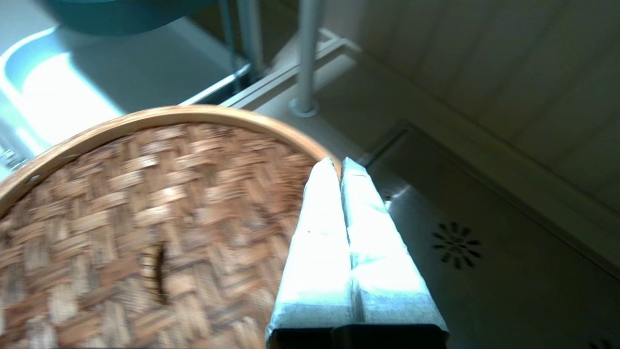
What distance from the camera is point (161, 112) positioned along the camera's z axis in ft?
0.865

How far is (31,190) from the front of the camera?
8.89 inches

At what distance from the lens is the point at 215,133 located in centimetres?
27.1
